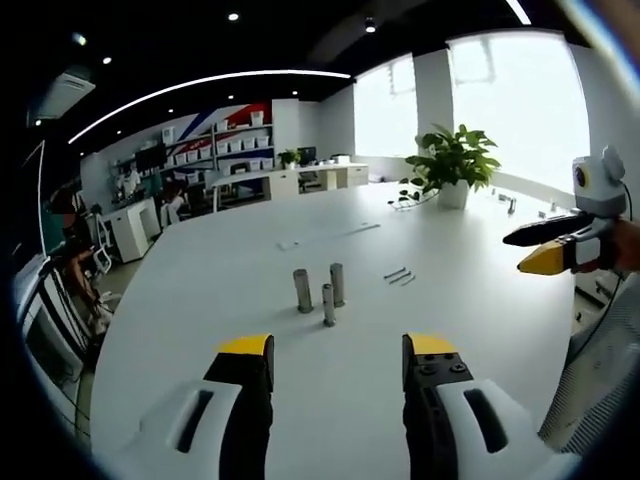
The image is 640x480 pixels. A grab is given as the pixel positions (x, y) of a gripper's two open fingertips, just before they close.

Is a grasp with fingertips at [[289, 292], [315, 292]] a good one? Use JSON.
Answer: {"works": true}

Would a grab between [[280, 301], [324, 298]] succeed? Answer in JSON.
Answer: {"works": false, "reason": "slips"}

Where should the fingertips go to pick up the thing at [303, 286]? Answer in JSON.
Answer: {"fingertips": [[282, 292], [323, 289]]}

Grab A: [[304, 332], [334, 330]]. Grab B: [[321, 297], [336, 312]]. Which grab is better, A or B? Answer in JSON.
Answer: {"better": "B", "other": "misses"}

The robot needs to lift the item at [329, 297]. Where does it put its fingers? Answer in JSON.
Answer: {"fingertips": [[315, 305], [341, 304]]}

